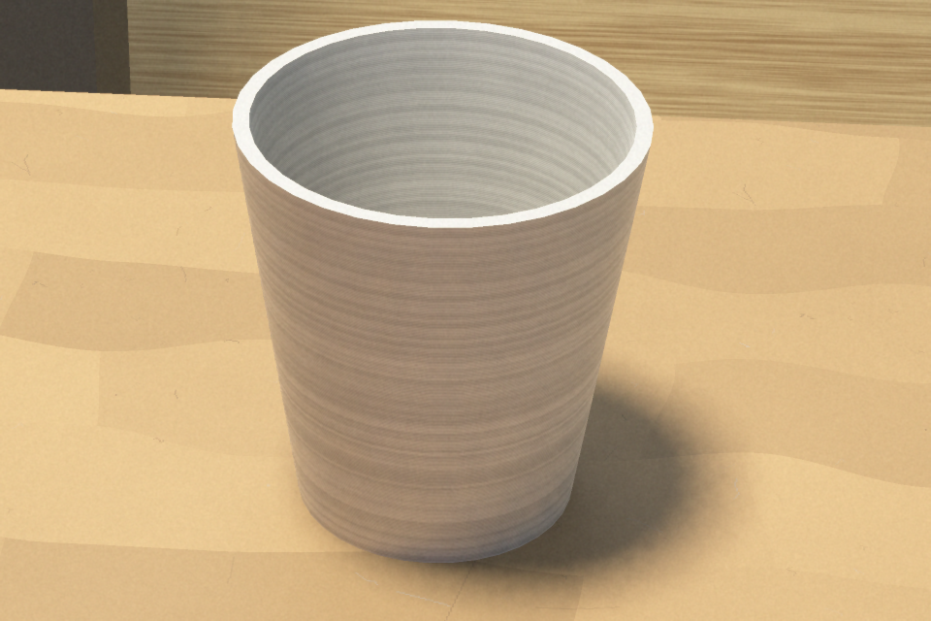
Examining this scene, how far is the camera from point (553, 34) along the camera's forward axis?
2.550 metres

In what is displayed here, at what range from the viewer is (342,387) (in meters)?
0.564

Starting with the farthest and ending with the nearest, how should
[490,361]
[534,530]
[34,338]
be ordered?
[34,338], [534,530], [490,361]

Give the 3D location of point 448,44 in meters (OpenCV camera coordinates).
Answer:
(-0.003, -0.051, 0.596)

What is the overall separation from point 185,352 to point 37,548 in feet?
0.233

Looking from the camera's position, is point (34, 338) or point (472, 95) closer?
point (472, 95)

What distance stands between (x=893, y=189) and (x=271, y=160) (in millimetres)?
184

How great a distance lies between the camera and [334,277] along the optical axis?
21.55 inches

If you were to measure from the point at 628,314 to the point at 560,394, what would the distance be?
0.303 ft

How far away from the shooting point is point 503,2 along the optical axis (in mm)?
2596

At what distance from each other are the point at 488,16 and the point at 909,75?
34.8cm

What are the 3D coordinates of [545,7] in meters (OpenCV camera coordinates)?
(0.066, -0.251, 2.590)

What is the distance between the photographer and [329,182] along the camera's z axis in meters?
0.598

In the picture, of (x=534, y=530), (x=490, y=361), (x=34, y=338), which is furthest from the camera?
(x=34, y=338)

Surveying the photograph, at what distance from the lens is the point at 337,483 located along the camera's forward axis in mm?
582

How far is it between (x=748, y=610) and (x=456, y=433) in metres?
0.064

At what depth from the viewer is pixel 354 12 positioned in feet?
8.448

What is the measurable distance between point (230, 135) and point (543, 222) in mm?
197

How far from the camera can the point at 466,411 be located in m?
0.562

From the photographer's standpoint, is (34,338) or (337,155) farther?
(34,338)

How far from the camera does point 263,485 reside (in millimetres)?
606

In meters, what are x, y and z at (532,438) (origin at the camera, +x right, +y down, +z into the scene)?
(0.012, 0.023, 0.573)
